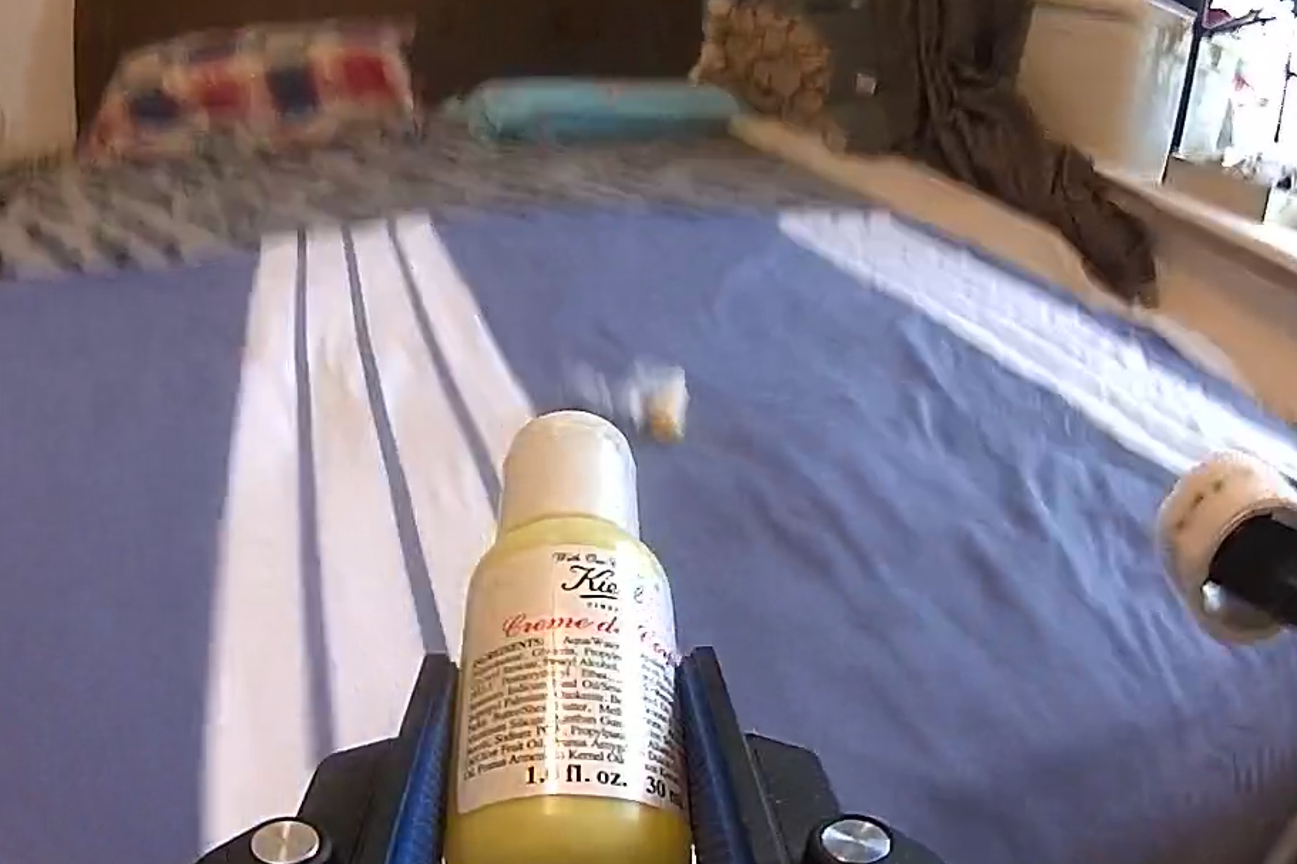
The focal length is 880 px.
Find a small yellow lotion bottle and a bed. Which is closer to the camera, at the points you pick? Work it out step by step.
Small yellow lotion bottle: pixel (568, 681), depth: about 10.2 cm
Bed: pixel (3, 567), depth: about 40.8 cm
Comparison: 10.2 < 40.8
Answer: small yellow lotion bottle
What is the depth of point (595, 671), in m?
0.104
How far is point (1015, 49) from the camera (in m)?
1.370
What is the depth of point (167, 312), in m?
0.756
